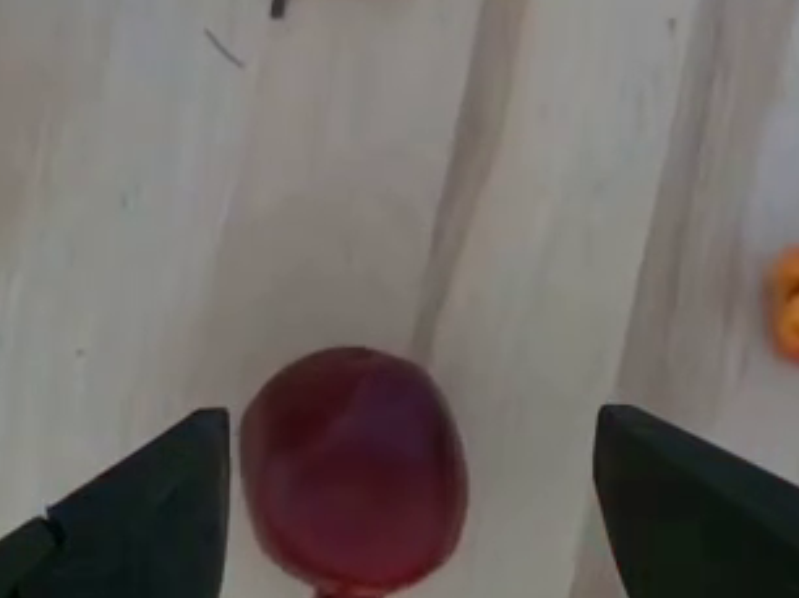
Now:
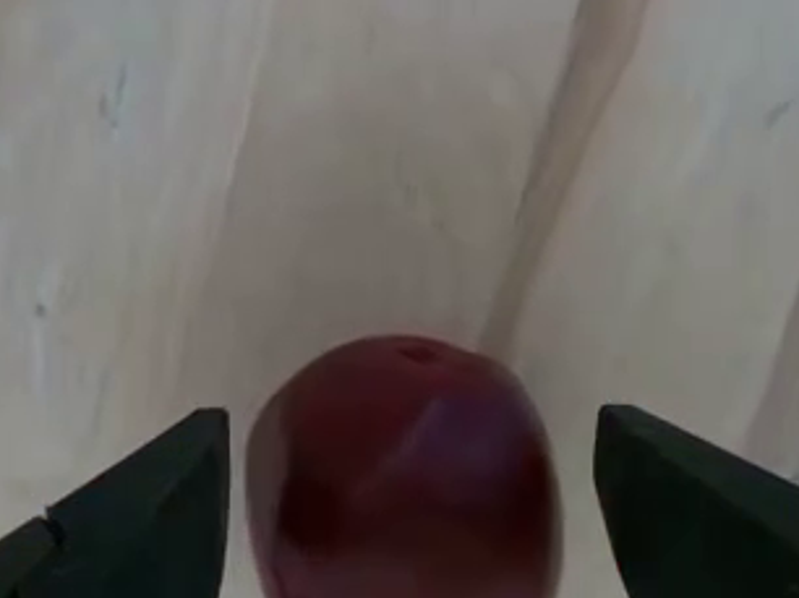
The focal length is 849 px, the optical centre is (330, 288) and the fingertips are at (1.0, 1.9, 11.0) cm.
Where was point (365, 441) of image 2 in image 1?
[320, 410]
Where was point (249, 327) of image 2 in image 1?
[235, 353]
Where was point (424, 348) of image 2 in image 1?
[362, 352]
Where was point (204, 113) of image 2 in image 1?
[198, 205]
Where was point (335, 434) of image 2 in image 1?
[299, 407]
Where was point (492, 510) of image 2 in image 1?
[412, 452]
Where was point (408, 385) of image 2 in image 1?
[349, 372]
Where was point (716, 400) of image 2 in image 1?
[583, 388]
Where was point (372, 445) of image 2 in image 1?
[325, 412]
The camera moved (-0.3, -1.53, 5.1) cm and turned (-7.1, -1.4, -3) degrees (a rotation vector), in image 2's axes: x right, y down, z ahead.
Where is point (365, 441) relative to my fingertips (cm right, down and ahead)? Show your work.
Same point in image 1: (320, 410)
Lens distortion: small
Corrected for the turn = (320, 410) rotated by (7.1, 1.4, 3) degrees = (337, 304)
Disparity in y = 304 - 441 = -137 px
Pixels from centre = 304 - 288 = 16 px
Depth = (focal length * move down - pixels from centre * move ahead) / disparity = (849 * (-1.53) - 16 * 5.1) / (-137) = (-1298.97 - 81.6) / (-137) = -1380.57 / (-137) = 10.1 cm
Right of the camera = (x - centre x) * depth / focal length = (365 - 330) * 10.1 / 849 = 0.4 cm
Down from the camera = (y - centre y) * depth / focal length = (441 - 288) * 10.1 / 849 = 1.8 cm
Offset = (right, down, depth) - fingertips = (0.4, 1.8, 10.1) - (1.0, 1.9, 11.0) = (-0.6, -0.1, -0.9) cm
Between the fingers? yes
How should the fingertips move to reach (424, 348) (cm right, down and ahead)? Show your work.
Same point in image 1: (362, 352)
Lens distortion: small
Corrected for the turn = (362, 352) rotated by (7.1, 1.4, 3) degrees = (382, 249)
Disparity in y = 249 - 348 = -99 px
Pixels from centre = 249 - 288 = -39 px
Depth = (focal length * move down - pixels from centre * move ahead) / disparity = (849 * (-1.53) - (-39) * 5.1) / (-99) = (-1298.97 - (-198.9)) / (-99) = -1100.07 / (-99) = 11.1 cm
Right of the camera = (x - centre x) * depth / focal length = (424 - 330) * 11.1 / 849 = 1.2 cm
Down from the camera = (y - centre y) * depth / focal length = (348 - 288) * 11.1 / 849 = 0.8 cm
Offset = (right, down, depth) - fingertips = (1.2, 0.8, 11.1) - (1.0, 1.9, 11.0) = (0.2, -1.1, 0.1) cm
Between the fingers? maybe
